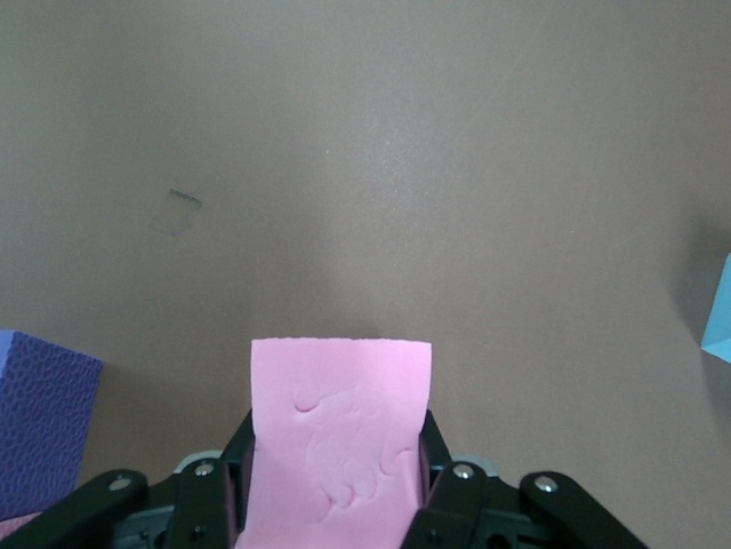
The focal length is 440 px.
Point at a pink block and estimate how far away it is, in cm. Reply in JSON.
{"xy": [338, 405], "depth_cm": 13.7}
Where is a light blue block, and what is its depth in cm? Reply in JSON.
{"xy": [714, 331], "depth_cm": 21.9}
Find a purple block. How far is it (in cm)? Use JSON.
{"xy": [49, 382], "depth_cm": 16.7}
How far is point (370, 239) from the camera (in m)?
0.23
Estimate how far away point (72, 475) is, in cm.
18.3
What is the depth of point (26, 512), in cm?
15.8
